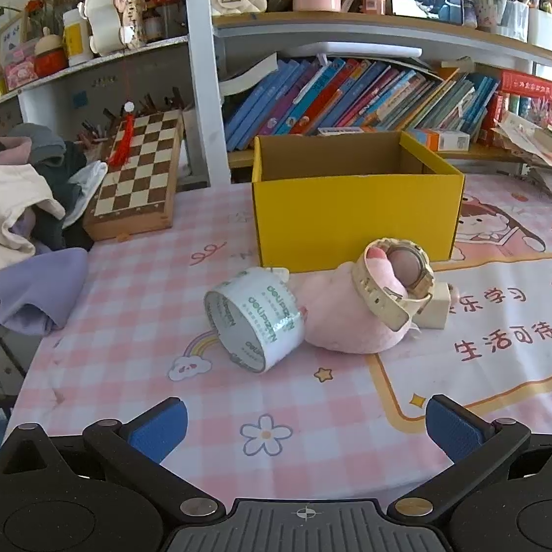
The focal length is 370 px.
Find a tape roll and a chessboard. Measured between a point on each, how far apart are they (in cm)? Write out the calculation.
Tape roll: at (256, 318), depth ≈ 27.3 cm
Chessboard: at (135, 196), depth ≈ 51.7 cm
Offset in the image plane ≈ 30.0 cm
Depth offset = 51.7 - 27.3 = 24.4 cm
Distance = sqrt(offset in the image plane^2 + depth offset^2) = sqrt(30.0^2 + 24.4^2) = 38.7 cm
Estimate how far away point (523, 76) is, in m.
0.676
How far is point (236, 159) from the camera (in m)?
0.681
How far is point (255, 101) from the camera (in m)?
0.657
